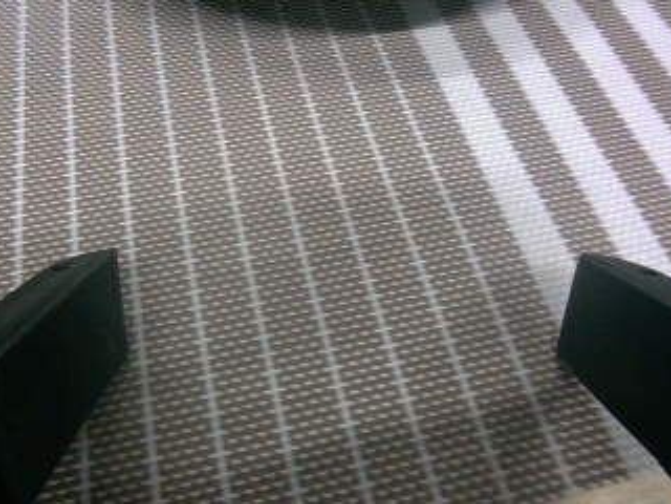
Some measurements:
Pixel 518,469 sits 9.1 cm from the camera.
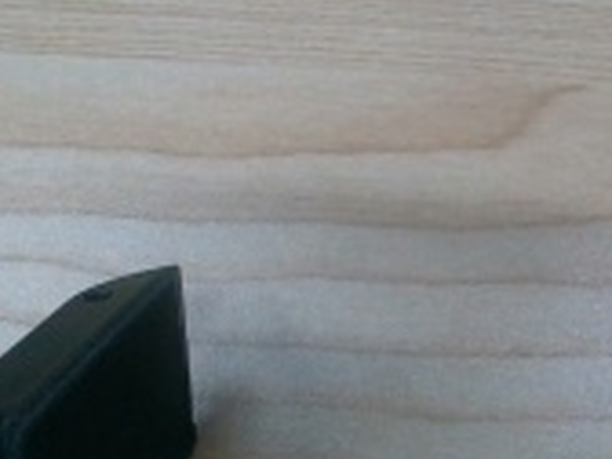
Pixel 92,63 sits 15.6 cm from the camera.
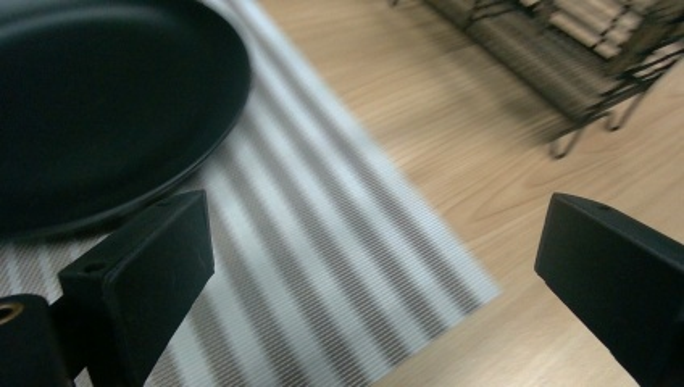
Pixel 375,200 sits 20.6 cm from the camera.
